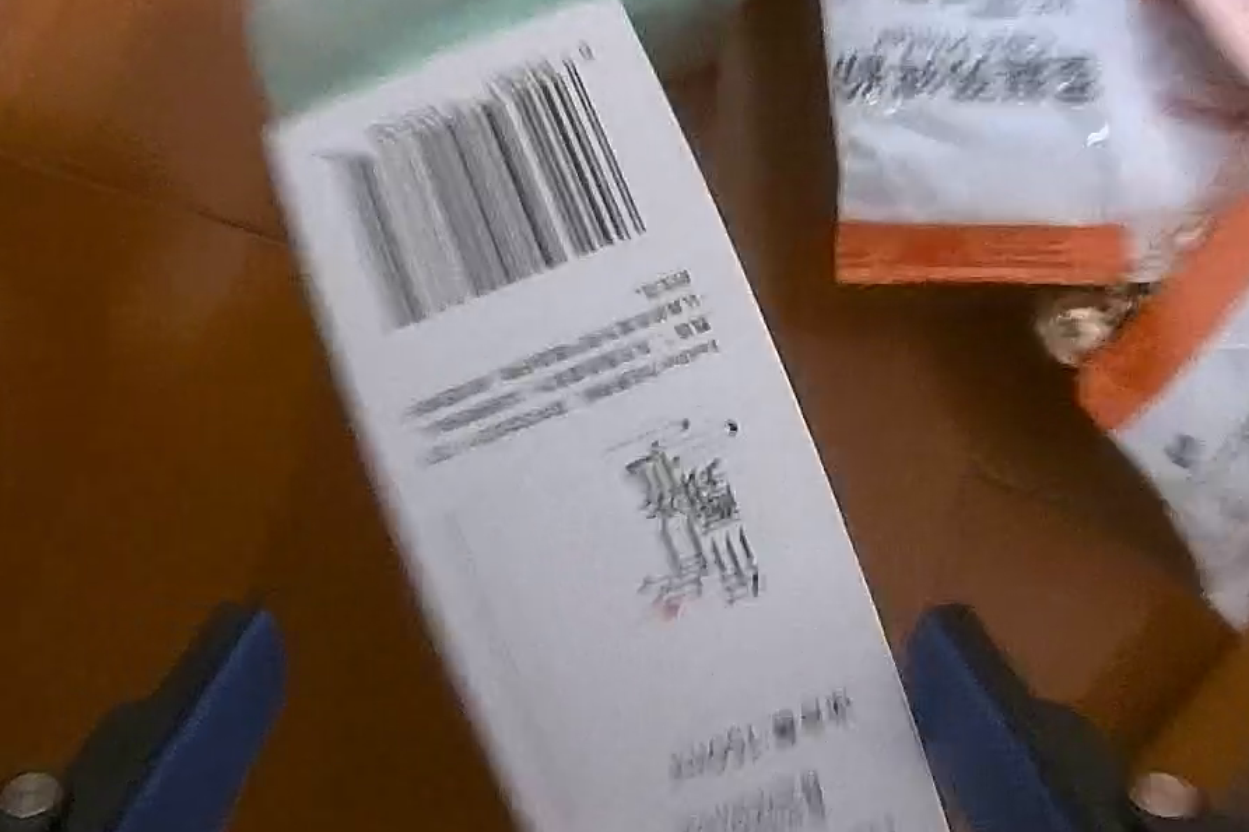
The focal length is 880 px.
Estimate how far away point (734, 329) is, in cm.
11.8
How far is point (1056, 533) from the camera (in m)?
0.207
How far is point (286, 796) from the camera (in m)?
0.208
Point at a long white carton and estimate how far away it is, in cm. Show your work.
Pixel: (603, 543)
Opposite edges: (450, 669), (841, 521)
Span in pixels = sqrt((841 - 450)^2 + (669 - 521)^2) = 418 px
Actual span: about 5.7 cm
Distance = focal length * actual span / span in pixels = 880 * 5.7 / 418 = 12.0 cm
